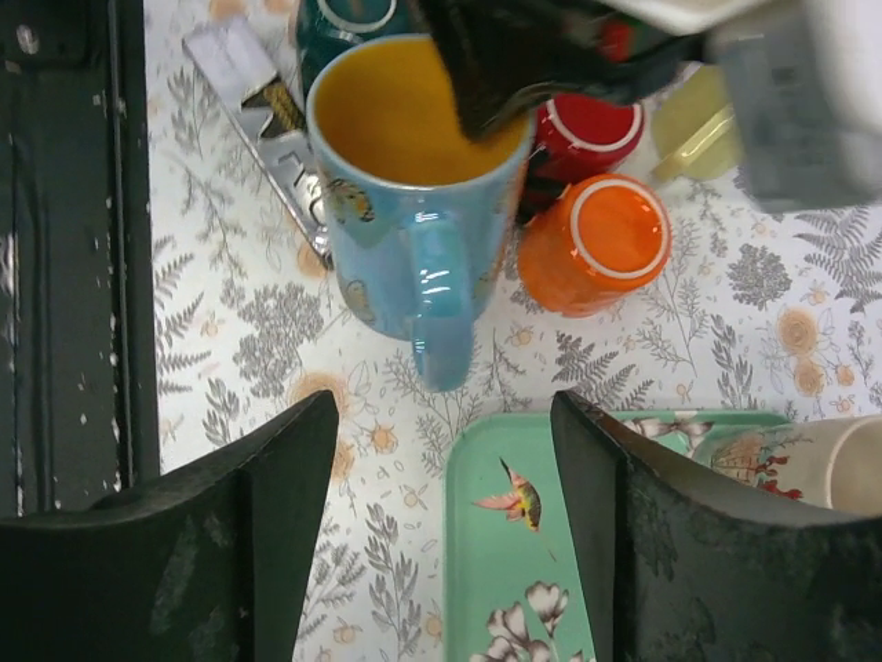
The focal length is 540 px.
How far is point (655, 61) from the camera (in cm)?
13.3
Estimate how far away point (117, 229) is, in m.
0.384
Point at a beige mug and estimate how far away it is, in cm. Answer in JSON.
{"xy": [822, 462], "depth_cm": 30.0}
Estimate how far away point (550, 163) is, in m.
0.377
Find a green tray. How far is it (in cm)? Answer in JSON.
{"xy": [498, 559], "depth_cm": 39.0}
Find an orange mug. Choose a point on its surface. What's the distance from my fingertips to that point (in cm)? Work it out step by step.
Where the fingertips would meet: pixel (439, 407), depth ≈ 14.9 cm
Orange mug: pixel (598, 247), depth ≈ 35.6 cm
Ahead = object depth − fingertip depth = 35.6 − 14.9 = 20.7 cm
Right of the fingertips ≈ 10.2 cm
Down from the fingertips ≈ -7.8 cm
Total distance = √(ahead² + right² + down²) = √(20.7² + 10.2² + (-7.8)²) = 24.4 cm
